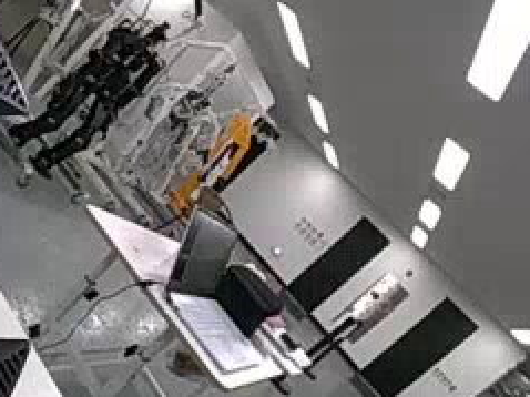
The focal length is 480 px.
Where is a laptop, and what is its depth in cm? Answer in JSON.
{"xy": [209, 240], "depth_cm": 131.6}
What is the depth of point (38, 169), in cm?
349.0
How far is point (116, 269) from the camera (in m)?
3.359
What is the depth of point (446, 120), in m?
4.267
